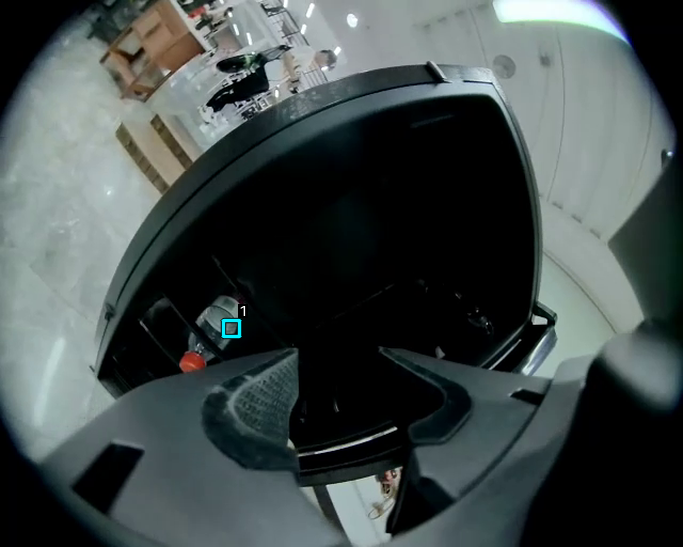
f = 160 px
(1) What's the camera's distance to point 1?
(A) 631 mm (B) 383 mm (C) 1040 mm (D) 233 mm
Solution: D
